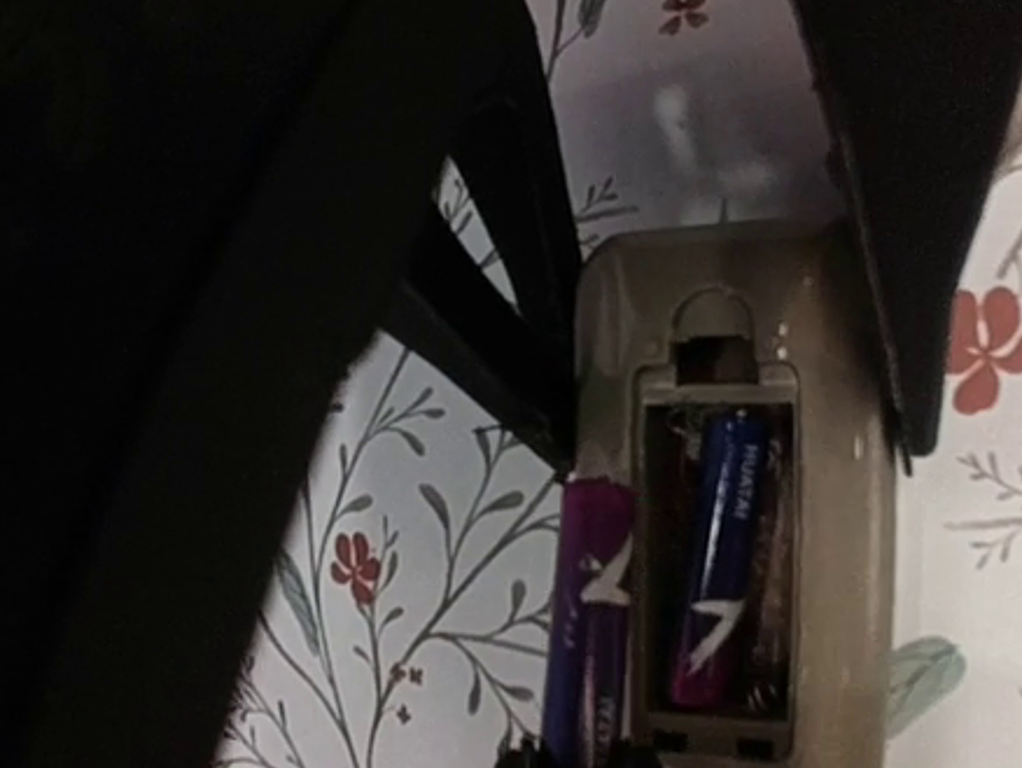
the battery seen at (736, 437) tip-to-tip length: 4.3 cm
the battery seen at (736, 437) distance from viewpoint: 10.8 cm
